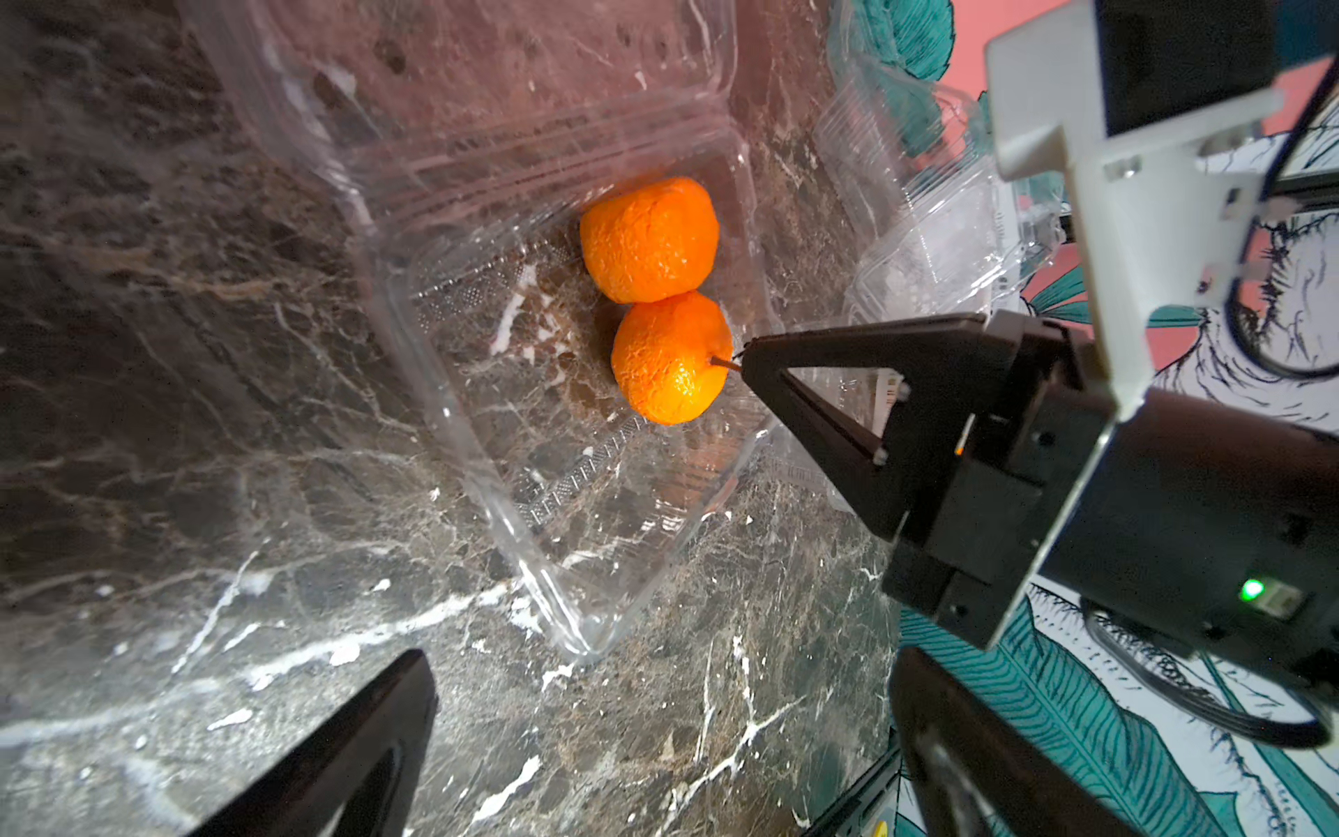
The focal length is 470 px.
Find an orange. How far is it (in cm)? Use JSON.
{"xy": [653, 231], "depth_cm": 17.8}
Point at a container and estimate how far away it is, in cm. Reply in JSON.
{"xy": [471, 117], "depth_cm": 17.2}
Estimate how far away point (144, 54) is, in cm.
11.1
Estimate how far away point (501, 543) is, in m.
0.187
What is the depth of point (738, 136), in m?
0.301
